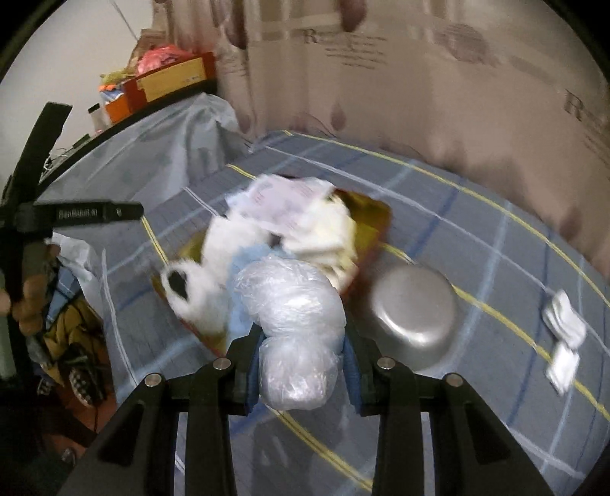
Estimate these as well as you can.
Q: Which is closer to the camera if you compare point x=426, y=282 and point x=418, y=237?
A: point x=426, y=282
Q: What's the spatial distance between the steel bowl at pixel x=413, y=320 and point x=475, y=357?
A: 9.6 cm
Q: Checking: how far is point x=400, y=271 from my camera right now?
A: 20.6 cm
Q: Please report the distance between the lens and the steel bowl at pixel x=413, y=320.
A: 17.5 cm
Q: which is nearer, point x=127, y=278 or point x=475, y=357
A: point x=475, y=357
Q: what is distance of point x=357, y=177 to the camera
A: 39.1 cm
